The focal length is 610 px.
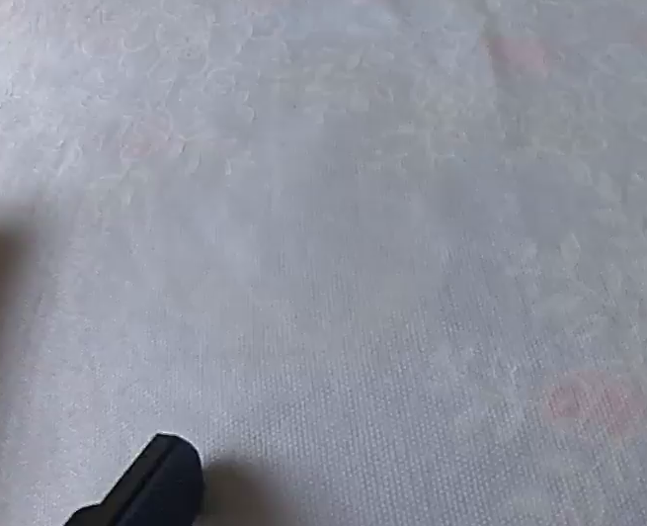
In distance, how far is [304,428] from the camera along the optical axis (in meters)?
0.12

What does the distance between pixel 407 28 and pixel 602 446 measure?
14.7 cm

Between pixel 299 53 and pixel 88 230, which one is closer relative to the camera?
pixel 88 230

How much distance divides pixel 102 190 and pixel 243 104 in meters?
0.05

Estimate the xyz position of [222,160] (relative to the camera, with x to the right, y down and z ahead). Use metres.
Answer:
(-0.029, -0.029, 0.169)

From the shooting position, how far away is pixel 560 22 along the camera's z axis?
0.600 ft

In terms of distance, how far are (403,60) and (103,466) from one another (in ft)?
0.47

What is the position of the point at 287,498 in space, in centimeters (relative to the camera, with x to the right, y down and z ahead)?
(-0.8, 4.5, 11.1)

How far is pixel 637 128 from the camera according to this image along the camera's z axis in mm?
152

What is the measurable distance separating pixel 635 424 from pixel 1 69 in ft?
0.86

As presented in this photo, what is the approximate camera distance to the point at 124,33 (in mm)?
217

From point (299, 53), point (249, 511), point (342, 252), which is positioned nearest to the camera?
point (249, 511)

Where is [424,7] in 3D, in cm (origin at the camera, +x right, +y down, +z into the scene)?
(3.2, -9.0, 19.7)

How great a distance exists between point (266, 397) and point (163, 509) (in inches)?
1.39

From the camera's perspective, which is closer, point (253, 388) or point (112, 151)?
point (253, 388)

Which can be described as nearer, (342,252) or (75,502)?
(75,502)

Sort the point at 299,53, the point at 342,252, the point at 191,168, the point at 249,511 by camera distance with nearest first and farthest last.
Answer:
the point at 249,511, the point at 342,252, the point at 191,168, the point at 299,53

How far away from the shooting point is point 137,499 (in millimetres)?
90

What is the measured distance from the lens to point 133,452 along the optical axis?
4.80 inches

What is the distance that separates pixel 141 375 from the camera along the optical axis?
132 mm

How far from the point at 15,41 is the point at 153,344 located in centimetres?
17.5

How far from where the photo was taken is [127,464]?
12.1cm

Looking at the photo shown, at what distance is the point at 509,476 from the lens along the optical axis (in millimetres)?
105
